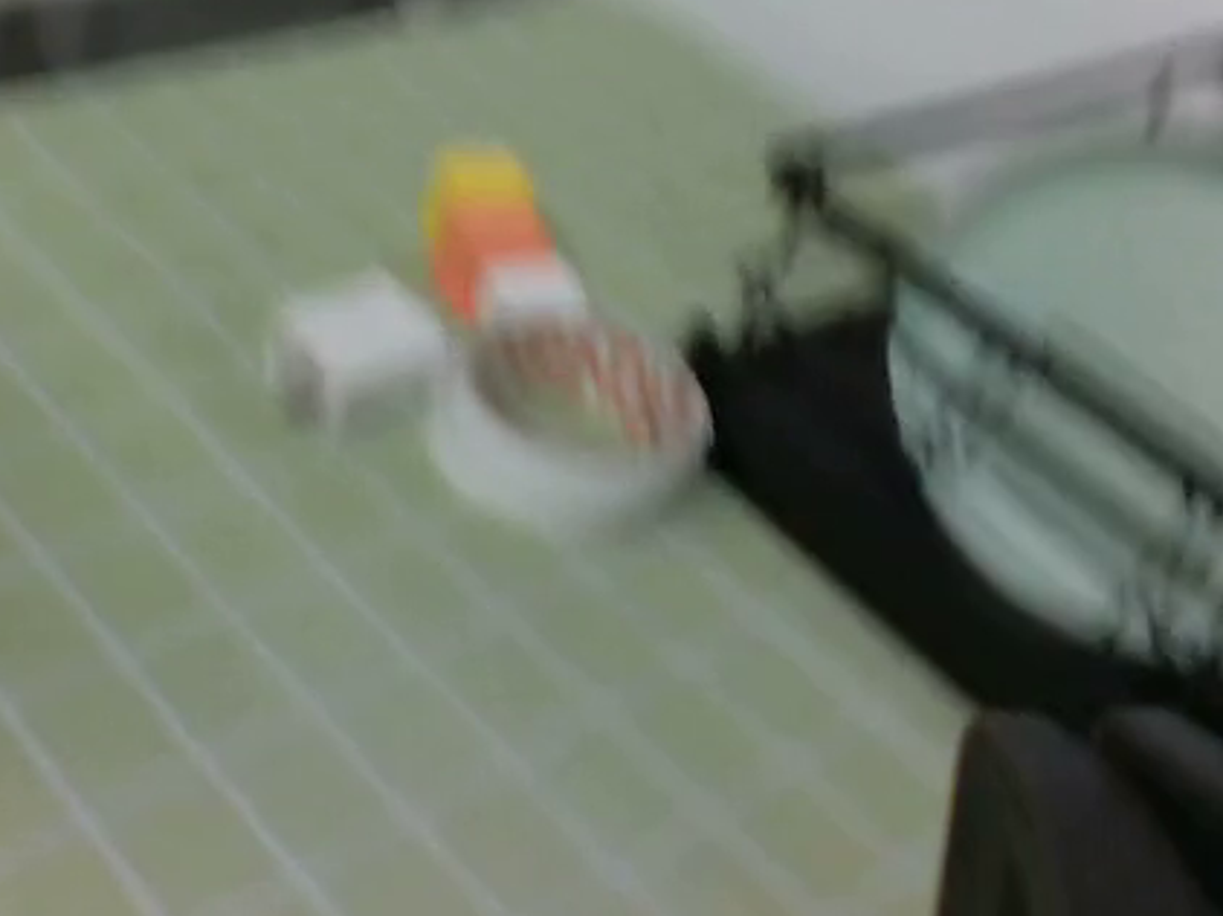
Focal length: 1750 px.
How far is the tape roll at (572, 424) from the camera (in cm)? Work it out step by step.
True size ≈ 9.8 cm
Opposite edges: (430, 426), (708, 426)
Size in the image = 708 - 430 = 278 px
Depth = focal length × true size / size in the image = 1750 × 9.8 / 278 = 61.7 cm
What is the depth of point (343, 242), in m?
0.717
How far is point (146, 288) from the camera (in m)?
0.673
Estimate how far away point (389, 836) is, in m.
0.503
